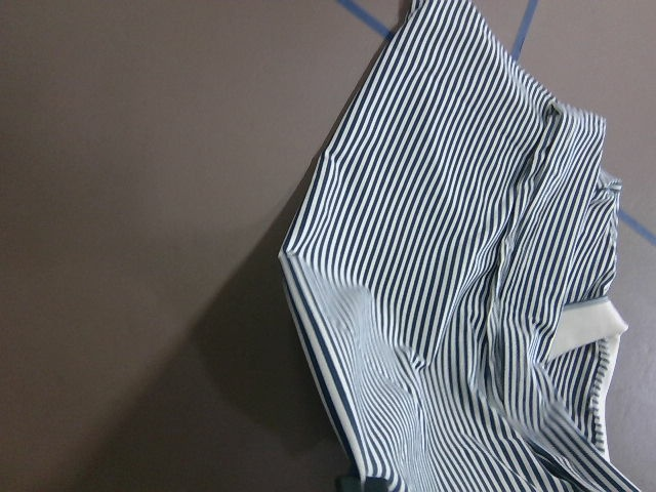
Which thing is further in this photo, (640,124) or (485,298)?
(640,124)

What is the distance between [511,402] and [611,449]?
0.151 meters

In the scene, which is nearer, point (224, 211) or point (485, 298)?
point (224, 211)

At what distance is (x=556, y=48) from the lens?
473 millimetres

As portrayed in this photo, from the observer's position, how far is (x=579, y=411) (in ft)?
1.379

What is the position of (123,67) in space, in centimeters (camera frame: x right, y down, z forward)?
(-13.4, -11.9, 31.2)

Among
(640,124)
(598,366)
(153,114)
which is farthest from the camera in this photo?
(640,124)

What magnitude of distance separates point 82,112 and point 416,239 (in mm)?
249

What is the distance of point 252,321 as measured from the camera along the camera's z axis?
327mm

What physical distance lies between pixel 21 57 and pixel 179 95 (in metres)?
0.094

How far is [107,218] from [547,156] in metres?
0.374

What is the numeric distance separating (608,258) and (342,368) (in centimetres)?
34.3

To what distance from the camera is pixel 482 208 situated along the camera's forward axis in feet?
1.326

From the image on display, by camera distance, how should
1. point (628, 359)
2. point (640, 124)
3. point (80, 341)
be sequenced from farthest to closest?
point (640, 124)
point (628, 359)
point (80, 341)

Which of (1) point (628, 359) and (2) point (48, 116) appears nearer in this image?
(2) point (48, 116)

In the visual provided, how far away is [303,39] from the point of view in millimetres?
366

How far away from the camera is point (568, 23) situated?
484 millimetres

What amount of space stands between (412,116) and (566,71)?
202 millimetres

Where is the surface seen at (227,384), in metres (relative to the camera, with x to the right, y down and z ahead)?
(-0.067, 0.090, 0.316)

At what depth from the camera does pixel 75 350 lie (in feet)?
0.933

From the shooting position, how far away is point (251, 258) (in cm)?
33.1

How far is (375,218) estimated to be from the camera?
368 millimetres

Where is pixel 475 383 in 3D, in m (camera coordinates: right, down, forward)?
(0.115, 0.106, 0.376)
